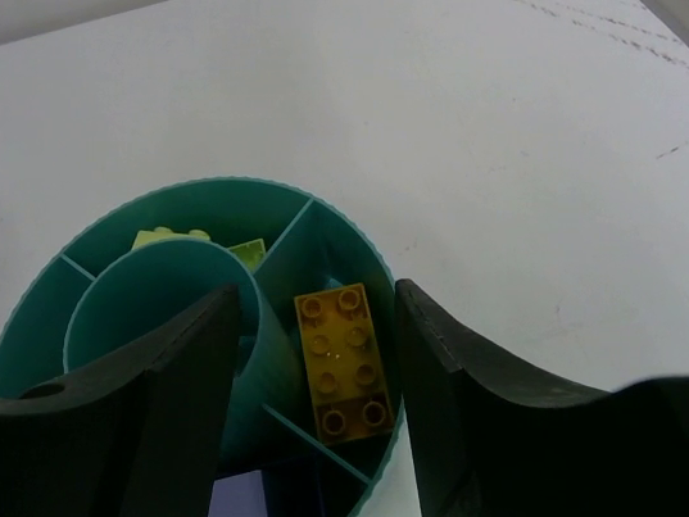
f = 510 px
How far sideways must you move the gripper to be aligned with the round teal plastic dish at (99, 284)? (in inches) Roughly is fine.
left by 3

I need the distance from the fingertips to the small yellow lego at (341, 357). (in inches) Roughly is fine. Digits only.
3

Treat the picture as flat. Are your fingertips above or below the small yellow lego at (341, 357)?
above

